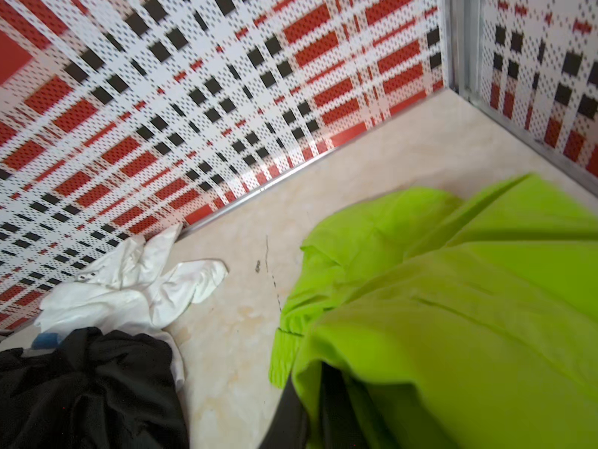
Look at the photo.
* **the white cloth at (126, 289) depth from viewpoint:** 43.3 cm.
